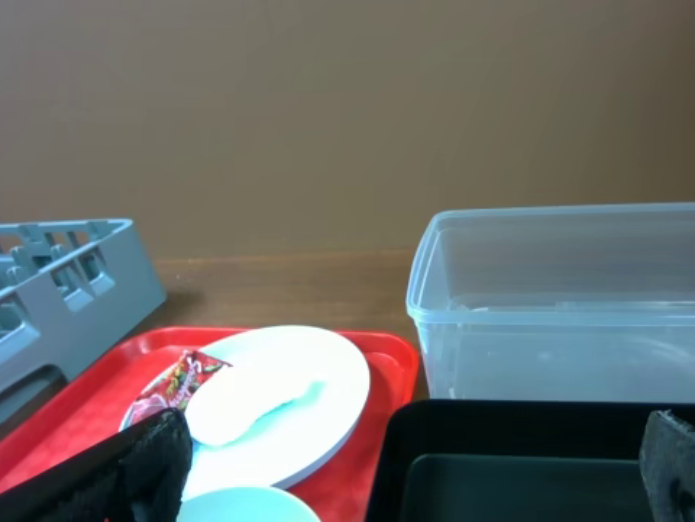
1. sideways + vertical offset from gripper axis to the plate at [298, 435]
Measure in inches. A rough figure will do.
Just 3 inches to the left and 7 inches down.
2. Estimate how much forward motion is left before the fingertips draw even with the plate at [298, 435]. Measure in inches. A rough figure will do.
Still 7 inches.
